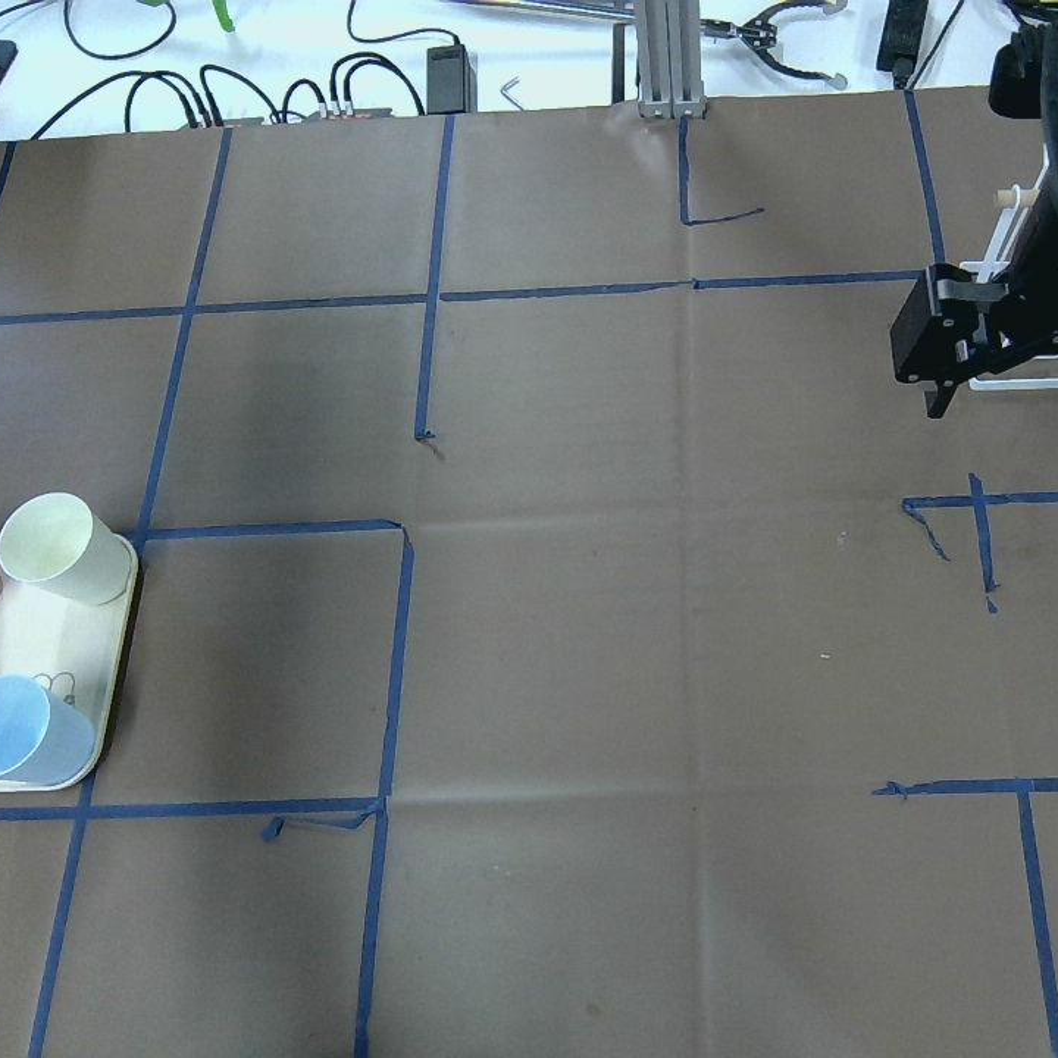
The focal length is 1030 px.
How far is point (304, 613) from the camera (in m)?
0.867
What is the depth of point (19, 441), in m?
0.951
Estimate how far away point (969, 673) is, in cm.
81.1
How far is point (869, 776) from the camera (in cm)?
78.4
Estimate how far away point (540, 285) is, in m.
0.991
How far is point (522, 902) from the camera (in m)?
0.760
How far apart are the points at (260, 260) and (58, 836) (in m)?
0.564
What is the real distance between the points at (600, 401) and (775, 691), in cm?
31.1
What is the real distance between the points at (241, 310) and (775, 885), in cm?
72.6
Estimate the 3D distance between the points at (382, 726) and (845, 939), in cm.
39.1
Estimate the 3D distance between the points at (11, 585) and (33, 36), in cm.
82.9
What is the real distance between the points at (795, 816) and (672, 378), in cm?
40.3
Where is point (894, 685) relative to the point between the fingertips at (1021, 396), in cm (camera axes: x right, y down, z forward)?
-0.5, 19.3, 27.7
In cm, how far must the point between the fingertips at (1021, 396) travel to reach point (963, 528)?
34.4
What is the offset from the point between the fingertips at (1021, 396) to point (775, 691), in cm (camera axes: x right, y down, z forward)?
-9.9, 19.8, 28.0
